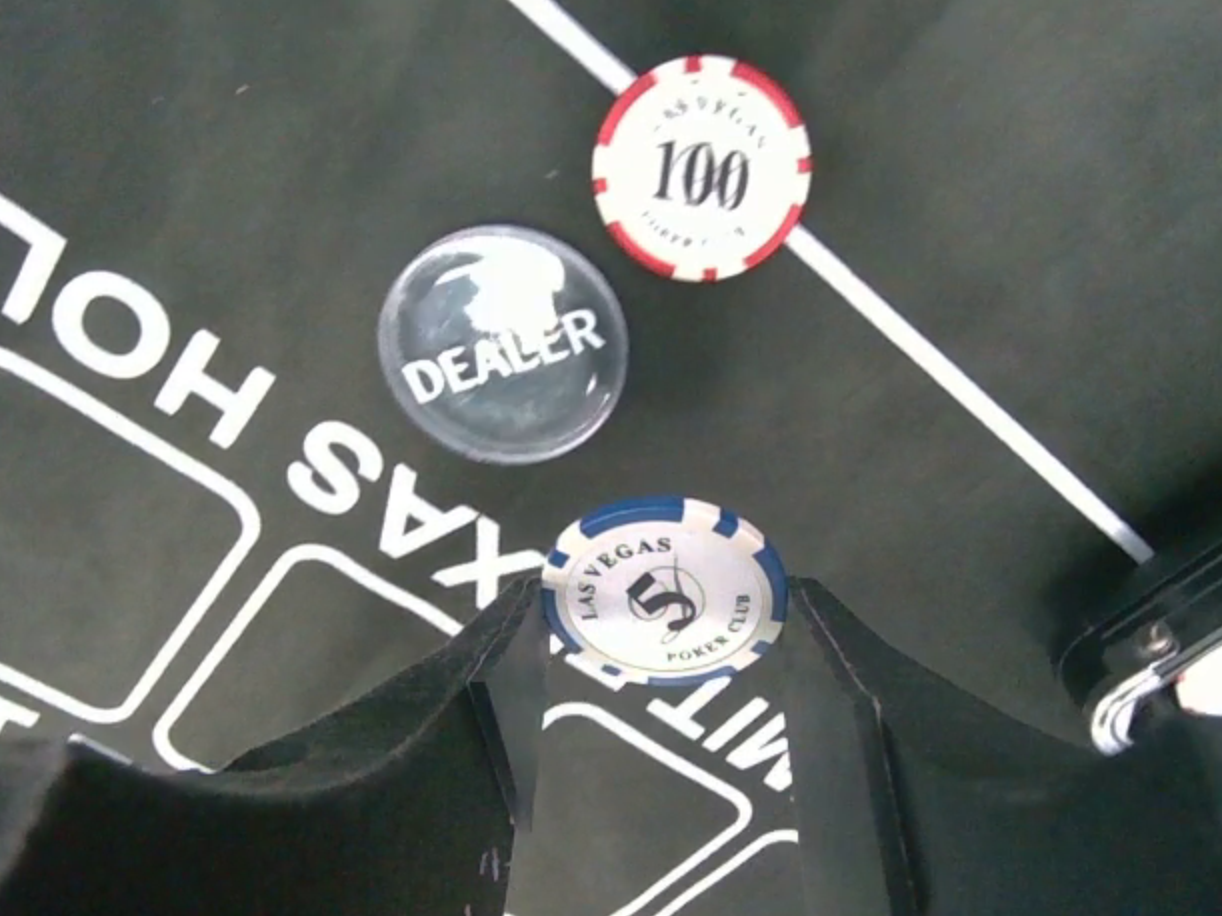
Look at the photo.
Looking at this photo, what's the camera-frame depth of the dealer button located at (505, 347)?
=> ~6.9 in
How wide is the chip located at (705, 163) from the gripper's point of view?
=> ~1.6 in
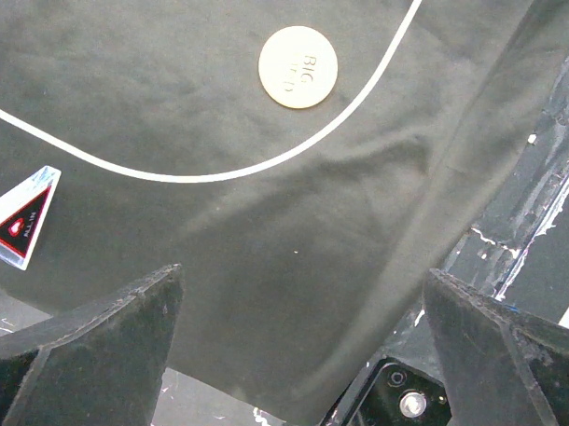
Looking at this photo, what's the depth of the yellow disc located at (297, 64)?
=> ~10.2 in
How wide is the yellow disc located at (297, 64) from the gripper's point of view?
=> ~2.0 in
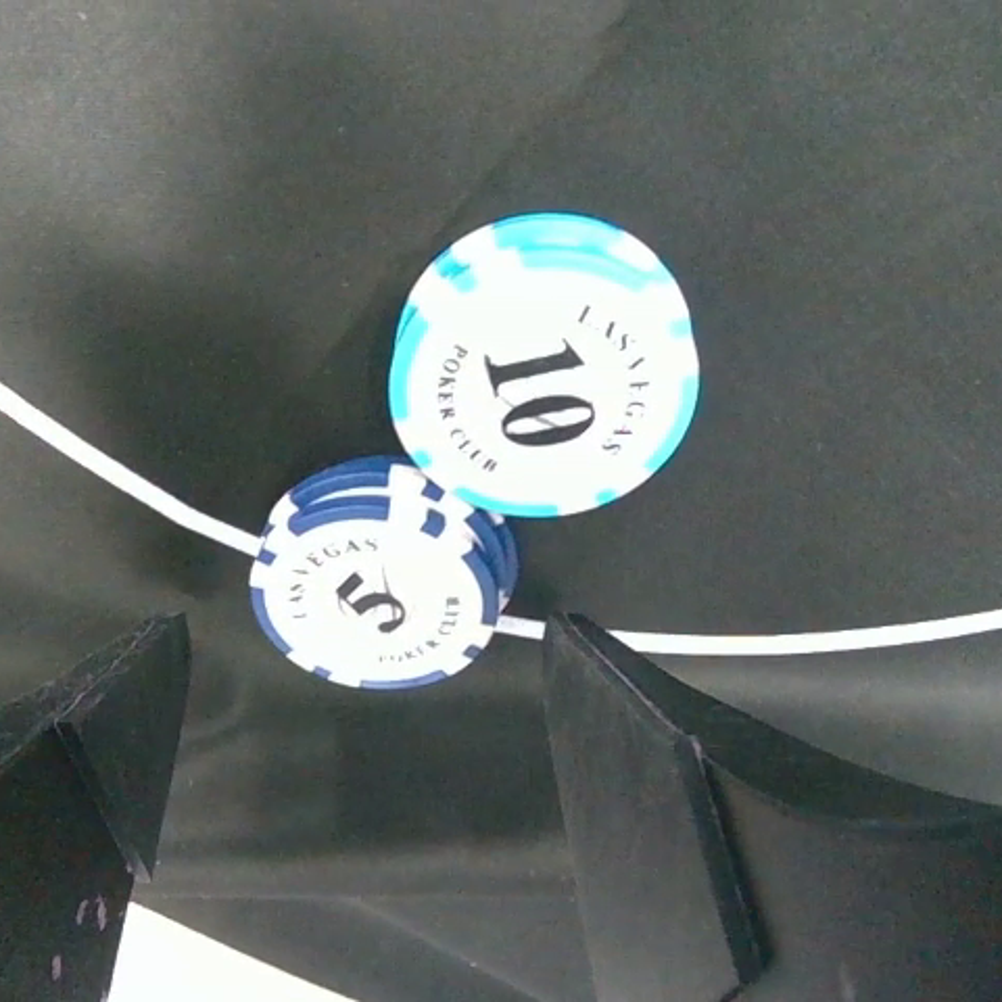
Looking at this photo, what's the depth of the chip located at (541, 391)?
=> ~4.7 in
